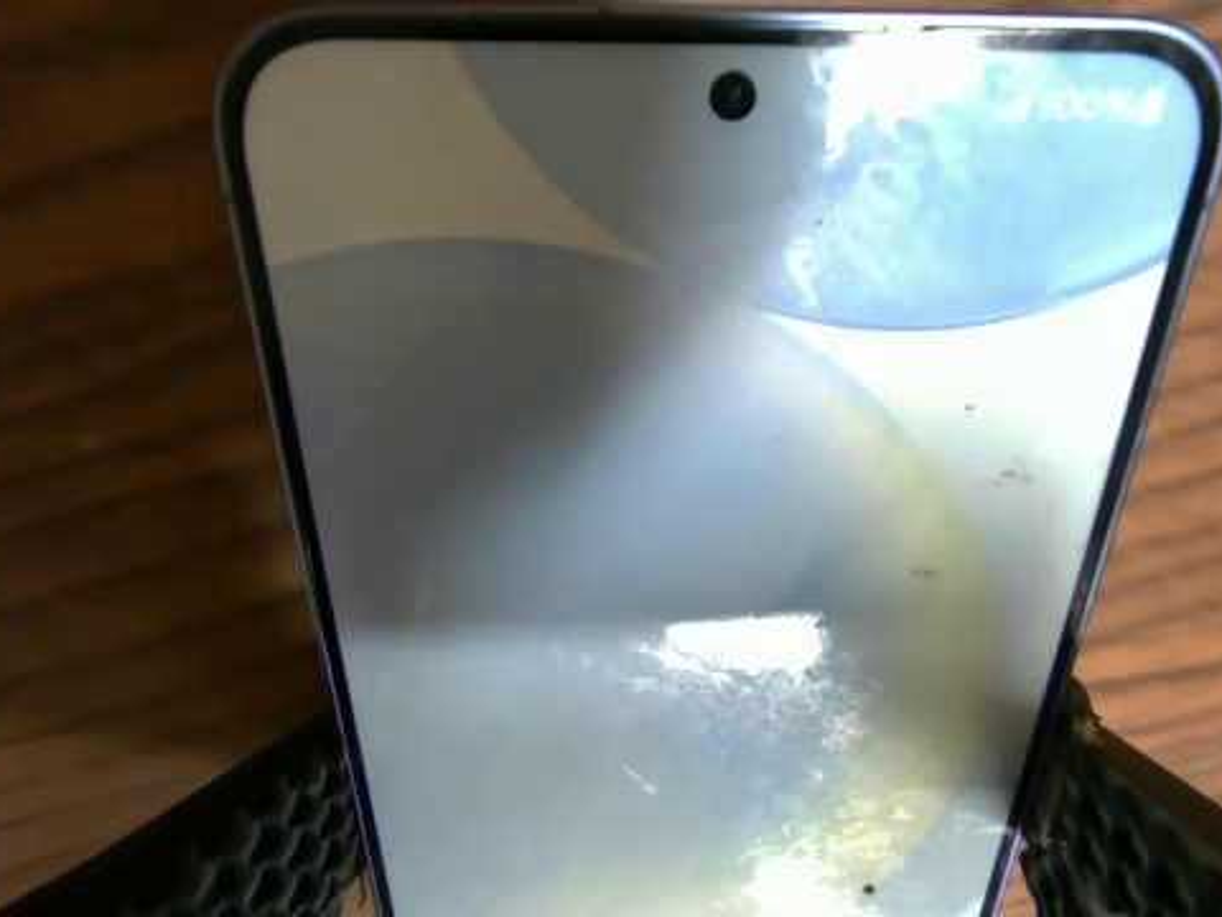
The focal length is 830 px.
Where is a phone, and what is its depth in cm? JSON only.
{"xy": [719, 278], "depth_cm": 6.5}
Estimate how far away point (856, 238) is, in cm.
6.4
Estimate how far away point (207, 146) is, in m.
0.066
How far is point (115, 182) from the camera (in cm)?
6.6
